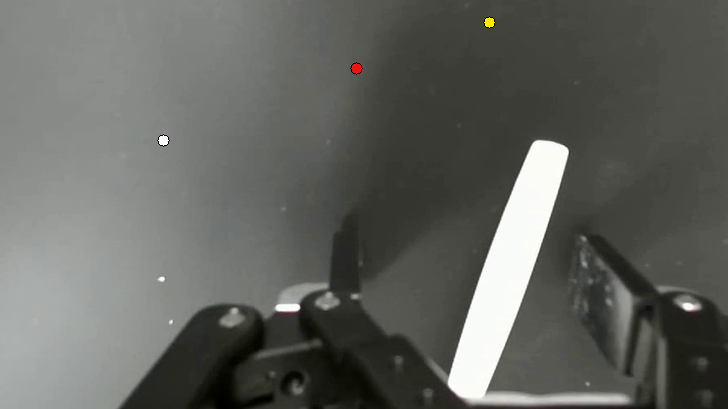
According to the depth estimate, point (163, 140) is 15.9 cm from the camera.
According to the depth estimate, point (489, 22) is 14.6 cm from the camera.
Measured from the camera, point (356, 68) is 15.1 cm away.
